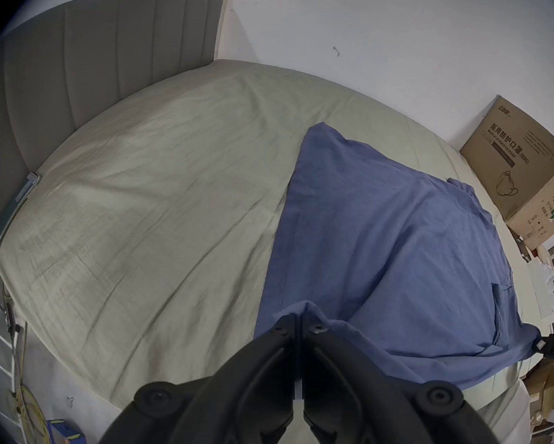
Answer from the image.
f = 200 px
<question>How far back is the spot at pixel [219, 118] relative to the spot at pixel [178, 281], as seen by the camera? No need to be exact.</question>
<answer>19 cm farther.</answer>
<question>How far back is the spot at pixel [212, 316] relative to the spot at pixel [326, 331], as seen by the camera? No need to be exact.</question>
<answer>7 cm farther.</answer>
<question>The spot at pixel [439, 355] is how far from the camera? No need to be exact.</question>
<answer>Estimated at 14 cm.</answer>
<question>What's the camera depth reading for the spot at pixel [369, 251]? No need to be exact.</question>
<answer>22 cm from the camera.</answer>
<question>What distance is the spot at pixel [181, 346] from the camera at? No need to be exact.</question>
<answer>13 cm or so.</answer>
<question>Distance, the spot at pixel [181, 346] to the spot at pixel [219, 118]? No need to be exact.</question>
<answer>Just about 38 cm.</answer>
